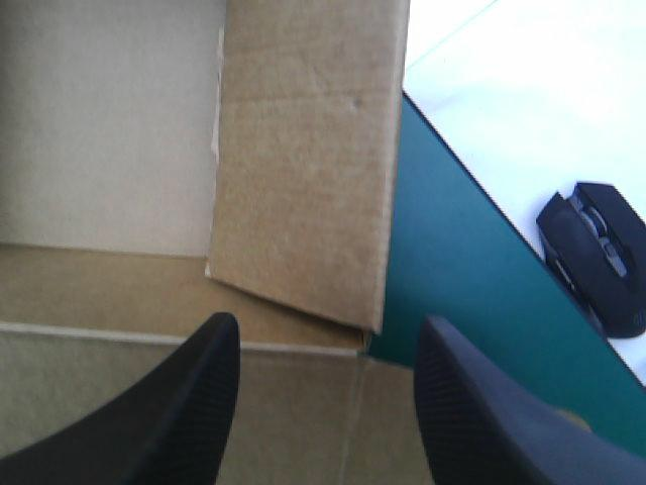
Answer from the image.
[request] Could you estimate how far the spot at column 191, row 76 is from the camera? In cm, please.
[reply] 27.1 cm
[request] Can you tell how far the paler tray floor at column 102, row 120 is from the camera? In cm, please.
[reply] 27.3 cm
[request] Is it the case that the spot at column 503, row 394 is closer to the camera than the spot at column 456, row 137?
[reply] yes
[request] What's the distance from my viewpoint to the black computer mouse at column 596, row 258? In cm, please.
[reply] 31.1 cm
